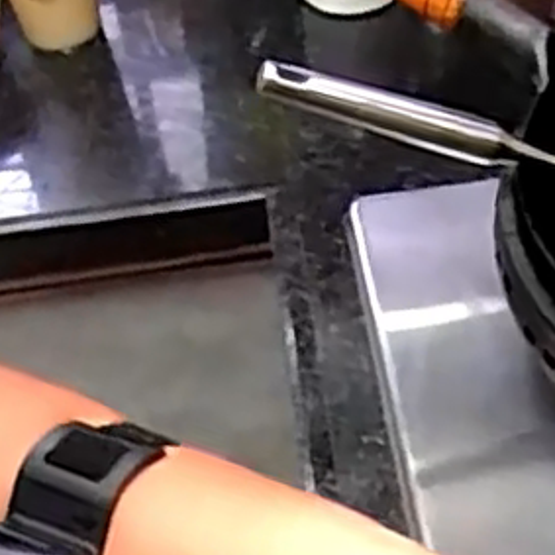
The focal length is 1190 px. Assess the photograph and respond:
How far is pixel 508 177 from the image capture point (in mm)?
595

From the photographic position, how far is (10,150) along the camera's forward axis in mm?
855

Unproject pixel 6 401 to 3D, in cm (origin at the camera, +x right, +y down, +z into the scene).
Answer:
(-9.1, 4.1, 40.5)

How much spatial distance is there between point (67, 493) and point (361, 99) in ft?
0.831

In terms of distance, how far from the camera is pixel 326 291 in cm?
72.5

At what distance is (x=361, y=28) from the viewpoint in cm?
92.4

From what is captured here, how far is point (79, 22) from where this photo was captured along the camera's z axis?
2.910 ft

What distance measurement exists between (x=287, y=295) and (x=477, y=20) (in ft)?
0.674

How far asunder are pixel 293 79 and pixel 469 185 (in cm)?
24.9

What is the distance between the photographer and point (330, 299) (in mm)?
720

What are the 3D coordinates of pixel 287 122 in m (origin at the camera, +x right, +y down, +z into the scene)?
(0.007, -0.109, 0.832)

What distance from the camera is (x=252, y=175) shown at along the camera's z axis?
80.1 cm

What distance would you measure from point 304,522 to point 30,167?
0.543 meters

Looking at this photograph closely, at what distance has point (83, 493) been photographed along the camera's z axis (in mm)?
367

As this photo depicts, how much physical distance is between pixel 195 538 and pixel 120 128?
529 millimetres

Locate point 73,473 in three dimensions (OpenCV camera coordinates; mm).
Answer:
(-62, 59, 371)

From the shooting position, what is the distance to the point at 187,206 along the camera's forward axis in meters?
0.780
